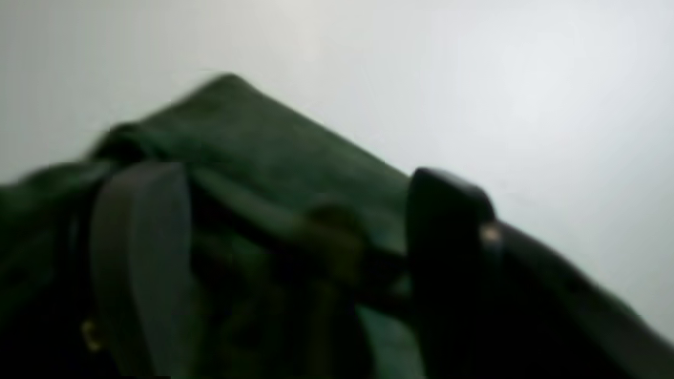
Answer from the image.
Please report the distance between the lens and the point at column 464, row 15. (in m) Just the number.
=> 0.150
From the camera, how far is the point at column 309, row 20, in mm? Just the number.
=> 136
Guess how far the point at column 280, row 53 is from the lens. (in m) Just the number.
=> 0.132
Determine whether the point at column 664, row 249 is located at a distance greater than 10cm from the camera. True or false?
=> True
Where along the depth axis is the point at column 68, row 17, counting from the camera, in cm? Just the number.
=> 11.8
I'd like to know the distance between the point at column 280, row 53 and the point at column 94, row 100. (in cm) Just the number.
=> 4.6
